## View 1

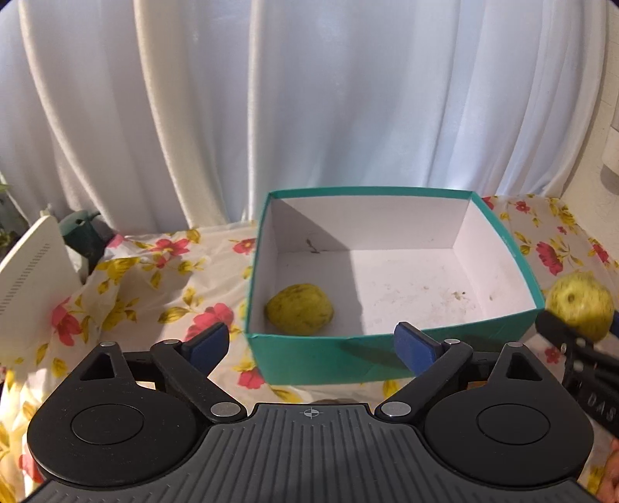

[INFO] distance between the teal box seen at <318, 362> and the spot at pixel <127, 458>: 0.213 metres
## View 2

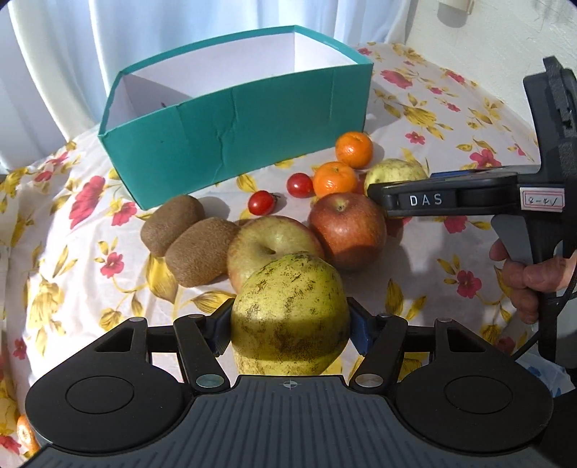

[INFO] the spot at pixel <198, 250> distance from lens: 0.203 metres
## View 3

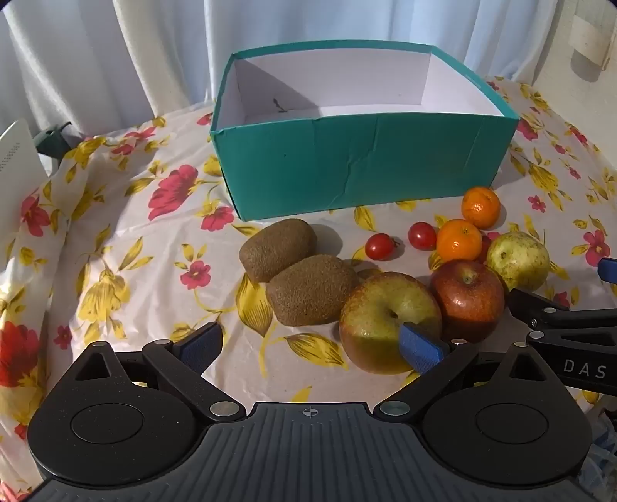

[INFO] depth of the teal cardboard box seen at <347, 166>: 0.235 metres
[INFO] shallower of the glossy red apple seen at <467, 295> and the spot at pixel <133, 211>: the glossy red apple seen at <467, 295>
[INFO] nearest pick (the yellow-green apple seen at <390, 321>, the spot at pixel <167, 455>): the spot at pixel <167, 455>
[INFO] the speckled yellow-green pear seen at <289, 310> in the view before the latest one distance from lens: 0.103 metres
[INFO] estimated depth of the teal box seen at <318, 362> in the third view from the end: 0.240 metres
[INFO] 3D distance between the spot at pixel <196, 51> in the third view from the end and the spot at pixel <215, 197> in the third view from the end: 0.225 metres
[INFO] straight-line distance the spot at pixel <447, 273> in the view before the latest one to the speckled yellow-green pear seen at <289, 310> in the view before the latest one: 0.197 metres
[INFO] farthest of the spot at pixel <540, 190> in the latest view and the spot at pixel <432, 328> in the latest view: the spot at pixel <540, 190> in the latest view
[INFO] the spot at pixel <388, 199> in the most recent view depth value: 0.281 metres
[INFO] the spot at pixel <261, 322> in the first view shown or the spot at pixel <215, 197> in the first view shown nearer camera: the spot at pixel <261, 322> in the first view shown
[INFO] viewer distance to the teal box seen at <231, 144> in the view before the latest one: 0.254 metres
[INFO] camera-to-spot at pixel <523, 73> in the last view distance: 0.447 metres
